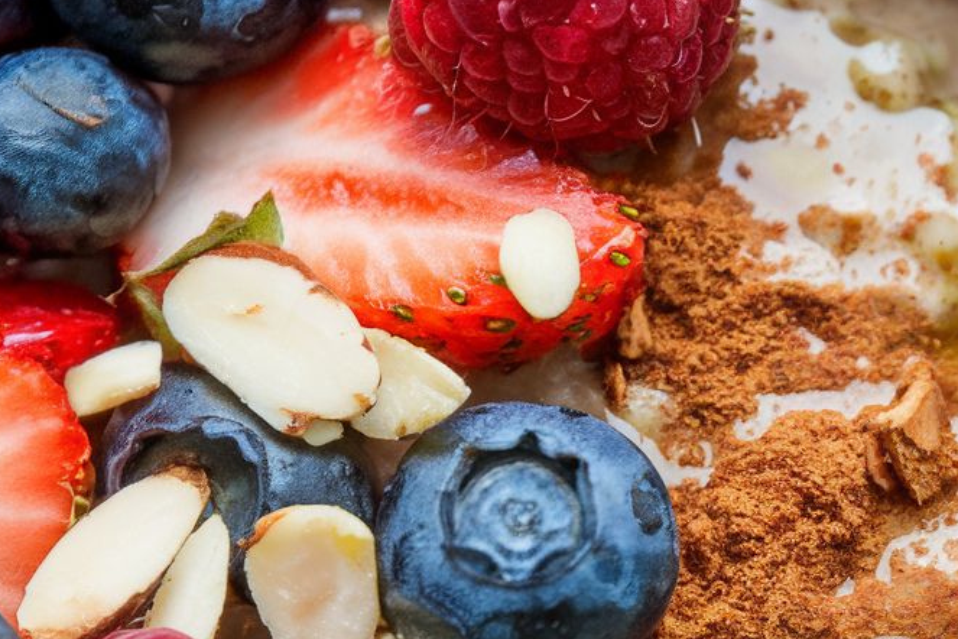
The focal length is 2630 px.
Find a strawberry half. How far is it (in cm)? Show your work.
Pixel: (392, 203)
Opposite edges: (178, 119), (630, 297)
Size in pixels = √((630 - 178)² + (297 - 119)²) = 486 px
True size ≈ 2.8 cm
Distance from the camera = focal length × true size / size in pixels = 2630 × 2.8 / 486 = 15.2 cm
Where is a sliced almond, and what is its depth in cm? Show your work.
Pixel: (273, 336)
Opposite edges: (181, 269), (370, 406)
Size in pixels = √((370 - 181)² + (406 - 269)²) = 233 px
True size ≈ 1.3 cm
Distance from the camera = focal length × true size / size in pixels = 2630 × 1.3 / 233 = 14.7 cm
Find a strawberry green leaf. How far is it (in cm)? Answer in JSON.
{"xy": [194, 249], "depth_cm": 14.4}
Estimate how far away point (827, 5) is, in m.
0.157
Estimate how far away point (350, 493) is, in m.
0.143
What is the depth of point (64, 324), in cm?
14.6
